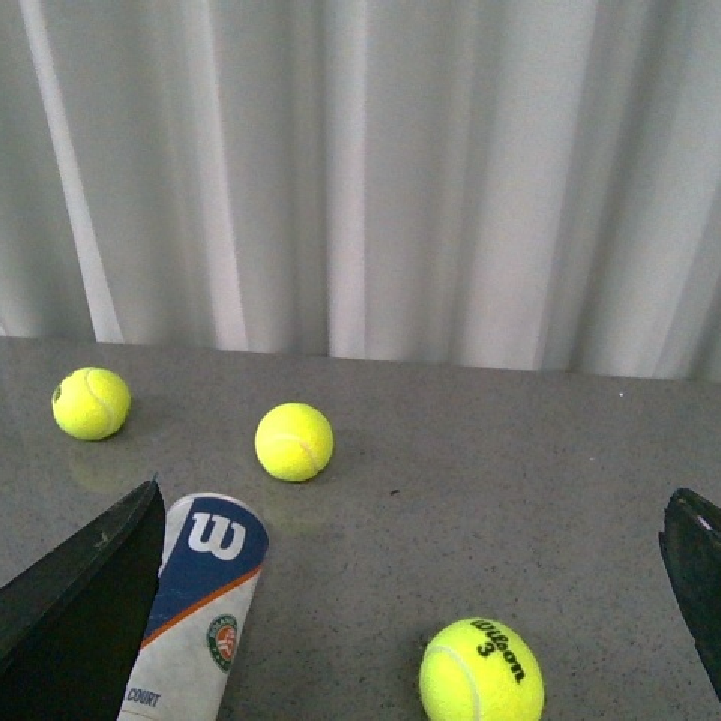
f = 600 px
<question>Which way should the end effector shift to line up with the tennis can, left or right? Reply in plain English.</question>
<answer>The tennis can is positioned to the gripper's left.</answer>
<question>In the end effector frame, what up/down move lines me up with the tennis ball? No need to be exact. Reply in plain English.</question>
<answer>According to the wrist camera, the tennis ball sits relative to the claw's center line at 225 millimeters down.</answer>
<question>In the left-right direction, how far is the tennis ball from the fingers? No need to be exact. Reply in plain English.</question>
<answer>The sideways correction needed to align the end effector with the tennis ball is 56 millimeters right.</answer>
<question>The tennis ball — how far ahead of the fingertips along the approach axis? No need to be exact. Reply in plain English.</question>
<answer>The approach-axis offset between the TCP and the tennis ball is 115 millimeters.</answer>
